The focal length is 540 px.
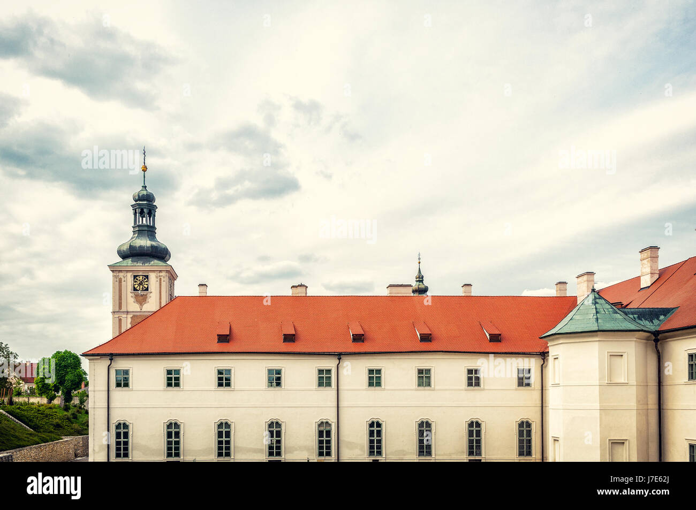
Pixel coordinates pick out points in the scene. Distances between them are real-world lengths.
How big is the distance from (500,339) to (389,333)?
626 centimetres

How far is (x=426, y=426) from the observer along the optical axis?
28.7 metres

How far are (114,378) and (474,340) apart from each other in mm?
19786

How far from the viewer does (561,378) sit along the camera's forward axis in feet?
80.1

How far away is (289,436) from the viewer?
2833cm

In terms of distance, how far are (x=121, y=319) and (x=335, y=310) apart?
22.9 metres

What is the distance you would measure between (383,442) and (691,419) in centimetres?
1422

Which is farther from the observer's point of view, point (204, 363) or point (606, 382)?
point (204, 363)

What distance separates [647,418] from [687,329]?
4359mm

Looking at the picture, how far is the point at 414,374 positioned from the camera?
95.3 ft

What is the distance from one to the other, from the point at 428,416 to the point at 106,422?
1703 cm

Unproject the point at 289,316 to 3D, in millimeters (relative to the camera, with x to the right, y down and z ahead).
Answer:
(-3391, 3594, 31250)

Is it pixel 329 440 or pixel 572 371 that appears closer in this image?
pixel 572 371

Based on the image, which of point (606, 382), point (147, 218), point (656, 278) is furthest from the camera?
point (147, 218)

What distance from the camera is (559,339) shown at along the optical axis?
24.9 meters

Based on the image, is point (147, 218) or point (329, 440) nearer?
point (329, 440)

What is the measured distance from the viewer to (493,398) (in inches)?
1144

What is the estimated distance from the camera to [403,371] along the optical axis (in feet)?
95.6

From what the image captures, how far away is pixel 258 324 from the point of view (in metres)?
30.7

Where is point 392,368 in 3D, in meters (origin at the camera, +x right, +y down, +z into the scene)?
(2.43, 6.18, 29.14)

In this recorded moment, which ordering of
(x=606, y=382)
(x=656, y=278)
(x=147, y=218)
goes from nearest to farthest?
(x=606, y=382) < (x=656, y=278) < (x=147, y=218)

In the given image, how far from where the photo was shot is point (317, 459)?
28.3m

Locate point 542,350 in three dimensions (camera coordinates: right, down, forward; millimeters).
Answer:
(10548, 5179, 29094)
